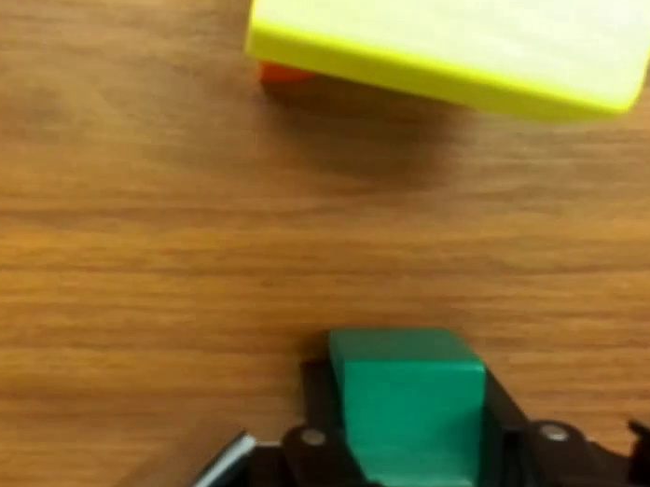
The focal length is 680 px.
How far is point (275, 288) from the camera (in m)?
0.173
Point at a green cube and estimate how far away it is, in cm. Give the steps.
Pixel: (407, 368)
Opposite edges: (342, 408), (482, 408)
Size in the image = 482 − 342 = 140 px
Actual size ≈ 3.0 cm
Distance from the camera = focal length × actual size / size in the image = 680 × 3.0 / 140 = 14.6 cm
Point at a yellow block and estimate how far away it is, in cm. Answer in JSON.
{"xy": [535, 56], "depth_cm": 10.1}
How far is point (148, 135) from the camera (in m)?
0.163
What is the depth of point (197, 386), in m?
0.179
